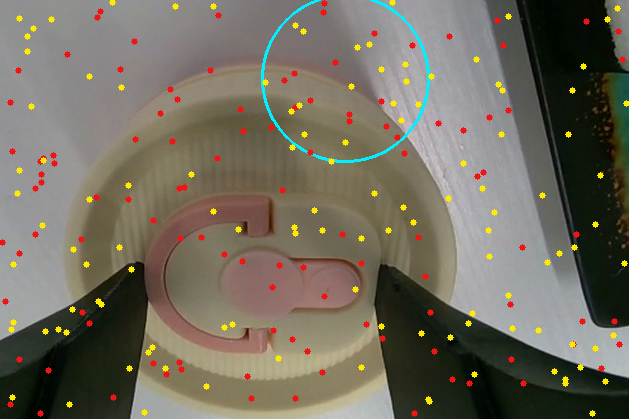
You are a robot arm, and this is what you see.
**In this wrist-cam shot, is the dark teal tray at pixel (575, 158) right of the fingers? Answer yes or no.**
Yes.

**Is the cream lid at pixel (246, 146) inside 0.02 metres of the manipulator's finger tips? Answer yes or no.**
No.

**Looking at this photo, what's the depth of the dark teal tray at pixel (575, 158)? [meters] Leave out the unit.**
0.170

